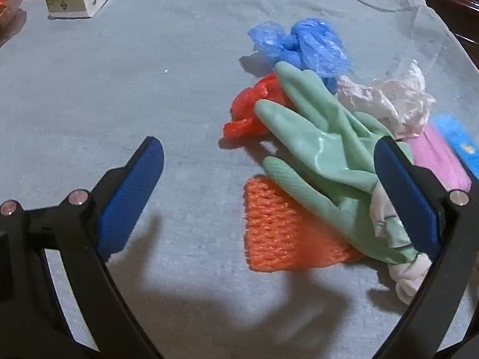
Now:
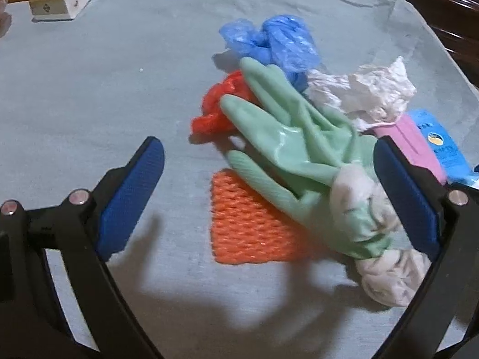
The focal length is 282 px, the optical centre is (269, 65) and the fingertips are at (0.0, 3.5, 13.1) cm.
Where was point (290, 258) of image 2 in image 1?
[325, 264]
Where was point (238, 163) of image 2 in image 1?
[274, 169]
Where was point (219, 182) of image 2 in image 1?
[254, 189]
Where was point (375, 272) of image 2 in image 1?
[410, 277]
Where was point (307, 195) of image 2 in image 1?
[346, 202]
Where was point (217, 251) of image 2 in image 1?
[253, 259]
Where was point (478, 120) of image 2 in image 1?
out of view
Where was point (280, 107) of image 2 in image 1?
[318, 113]
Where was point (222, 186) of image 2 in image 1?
[257, 193]
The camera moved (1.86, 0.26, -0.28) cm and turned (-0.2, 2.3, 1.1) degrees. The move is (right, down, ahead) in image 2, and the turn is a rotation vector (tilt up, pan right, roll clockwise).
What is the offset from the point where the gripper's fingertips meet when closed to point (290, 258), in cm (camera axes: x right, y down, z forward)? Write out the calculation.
Same point in image 1: (325, 264)
Lens distortion: too large to triangulate
Depth by eye ≈ 14.8 cm
Right of the camera ≈ 1.3 cm
Down from the camera ≈ 12.2 cm
From the fingertips = (right, down, depth) − fingertips = (1.3, 12.2, 14.8) − (0.0, 3.5, 13.1) = (1.3, 8.7, 1.7) cm
If I closed now, would that point be between the fingertips? no
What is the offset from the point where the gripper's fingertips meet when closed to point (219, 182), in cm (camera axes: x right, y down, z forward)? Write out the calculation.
Same point in image 1: (254, 189)
Lens distortion: too large to triangulate
Depth by eye ≈ 18.2 cm
Right of the camera ≈ -3.5 cm
Down from the camera ≈ 8.1 cm
From the fingertips = (right, down, depth) − fingertips = (-3.5, 8.1, 18.2) − (0.0, 3.5, 13.1) = (-3.5, 4.6, 5.1) cm
If I closed now, would that point be between the fingertips? no
